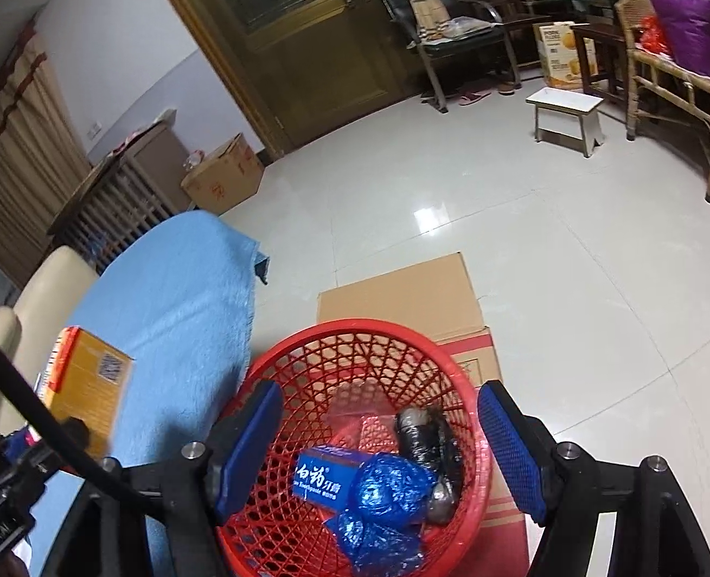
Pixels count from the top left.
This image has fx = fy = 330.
Work out which of the surface at (367, 111) and the surface at (251, 236) is closer to the camera. Return JSON. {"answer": "surface at (251, 236)"}
Work out which of the surface at (158, 181) and the surface at (315, 135) is closer to the camera. Return JSON. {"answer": "surface at (158, 181)"}
Work out which of the surface at (540, 135) and the surface at (305, 110) is closer to the camera. Return JSON. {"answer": "surface at (540, 135)"}
Taking 3m as the threshold, is the surface at (396, 116) beyond it from the camera? Return JSON. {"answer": false}
How far does the surface at (540, 135) sit from the surface at (315, 135)? Report lengths in m. Round it. Return JSON. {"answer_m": 1.8}
